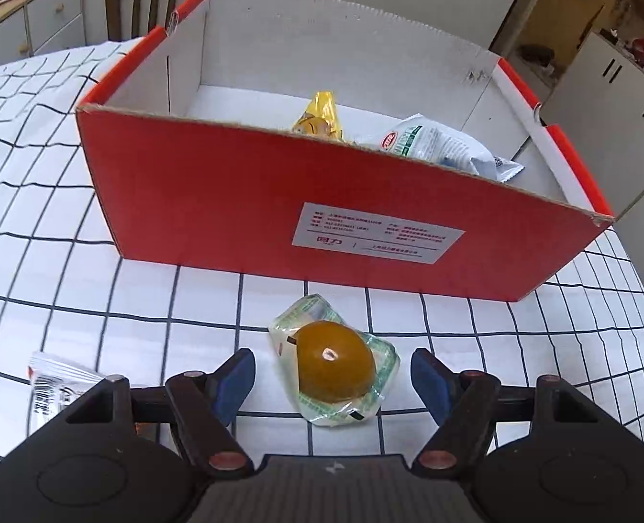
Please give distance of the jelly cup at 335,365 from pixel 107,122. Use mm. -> 129
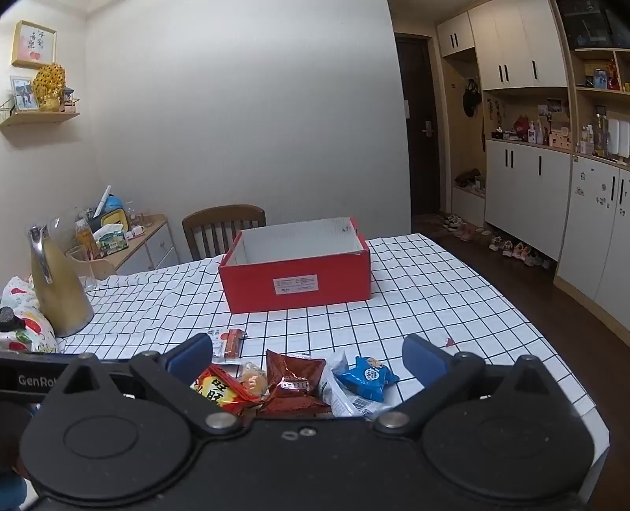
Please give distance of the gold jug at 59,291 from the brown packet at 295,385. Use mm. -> 609
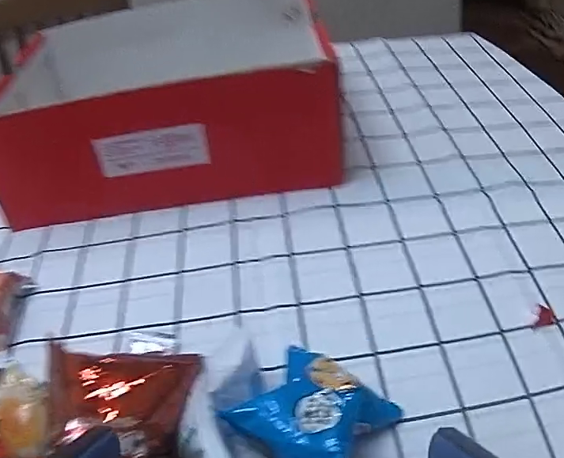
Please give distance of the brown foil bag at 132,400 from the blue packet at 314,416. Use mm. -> 82
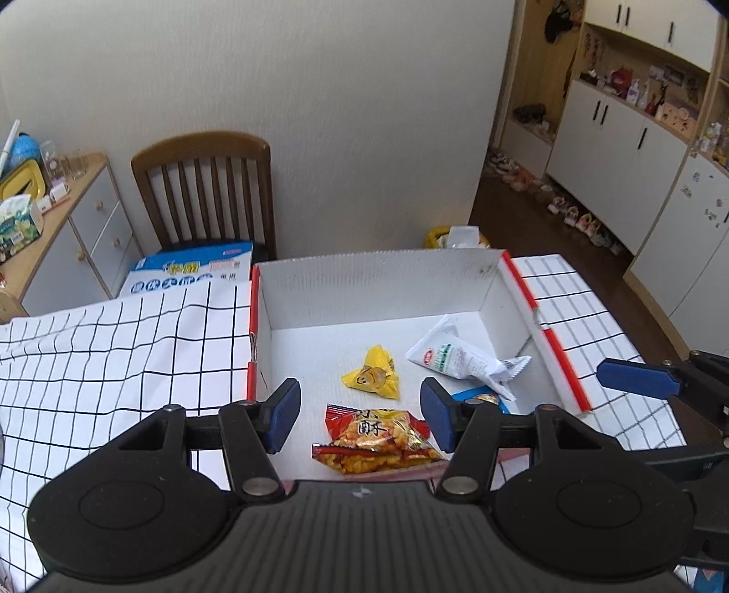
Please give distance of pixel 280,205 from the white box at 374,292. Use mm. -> 806
